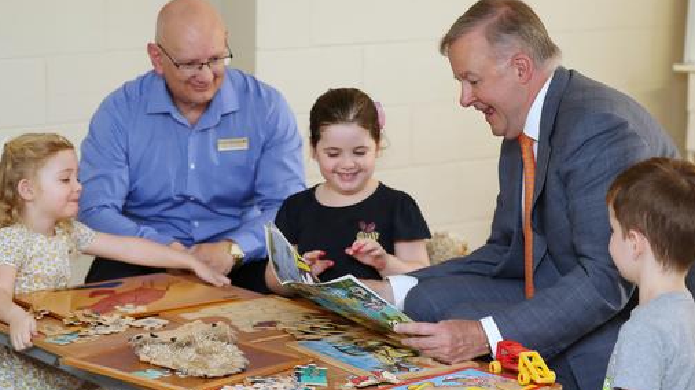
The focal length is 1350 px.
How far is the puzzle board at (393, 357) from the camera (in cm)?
263.9
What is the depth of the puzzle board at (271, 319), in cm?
295.3
